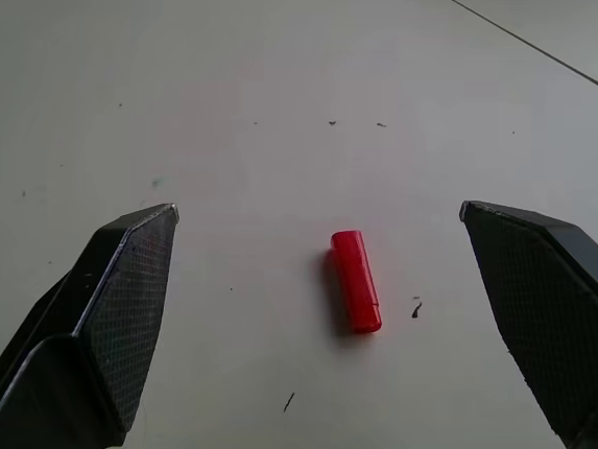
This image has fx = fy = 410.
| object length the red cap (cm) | 3 |
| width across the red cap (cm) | 1 |
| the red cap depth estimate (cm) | 14 |
